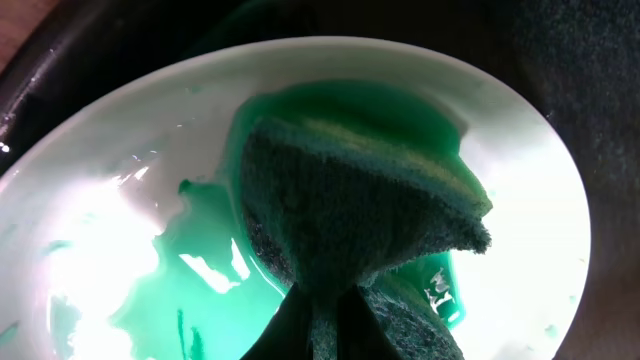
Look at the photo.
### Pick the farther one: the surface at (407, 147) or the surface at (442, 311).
The surface at (442, 311)

